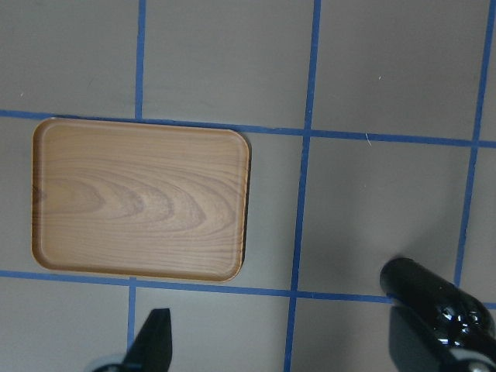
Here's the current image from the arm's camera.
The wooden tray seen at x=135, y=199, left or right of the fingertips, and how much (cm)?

18.4 cm to the left, approximately.

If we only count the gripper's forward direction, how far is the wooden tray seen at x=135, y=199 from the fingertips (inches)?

Something like 14.5 in.

